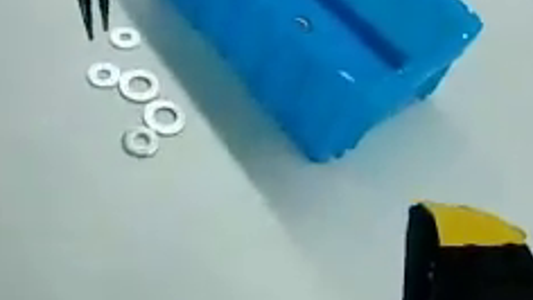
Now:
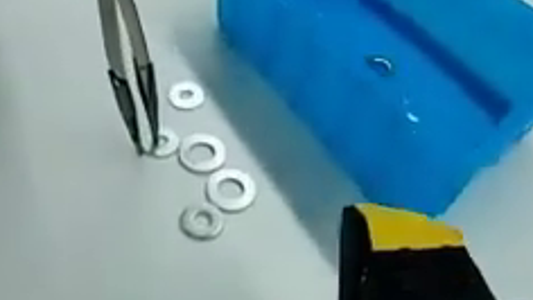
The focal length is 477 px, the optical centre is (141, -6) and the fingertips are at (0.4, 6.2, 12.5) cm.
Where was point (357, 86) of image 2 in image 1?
[277, 39]
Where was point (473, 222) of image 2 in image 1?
[378, 162]
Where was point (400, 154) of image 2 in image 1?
[313, 98]
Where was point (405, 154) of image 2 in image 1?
[317, 98]
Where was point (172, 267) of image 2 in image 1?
[111, 181]
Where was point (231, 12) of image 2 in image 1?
out of view
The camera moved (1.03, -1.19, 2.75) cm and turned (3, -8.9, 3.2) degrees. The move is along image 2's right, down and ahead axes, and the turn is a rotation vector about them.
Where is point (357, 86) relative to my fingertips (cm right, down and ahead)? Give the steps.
Same point in image 1: (277, 39)
Lens distortion: too large to triangulate
Estimated depth ≈ 15.7 cm
Right of the camera ≈ 7.8 cm
Down from the camera ≈ 3.3 cm
Offset = (right, down, depth) − fingertips = (7.8, 3.3, 15.7) − (0.4, 6.2, 12.5) = (7.4, -2.9, 3.2) cm
Is that point where the fingertips would close? no
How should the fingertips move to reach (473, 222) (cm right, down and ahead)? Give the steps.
Same point in image 1: (378, 162)
Lens distortion: too large to triangulate
Estimated depth ≈ 14.3 cm
Right of the camera ≈ 13.5 cm
Down from the camera ≈ 9.3 cm
Offset = (right, down, depth) − fingertips = (13.5, 9.3, 14.3) − (0.4, 6.2, 12.5) = (13.1, 3.1, 1.8) cm
Is that point where the fingertips would close? no
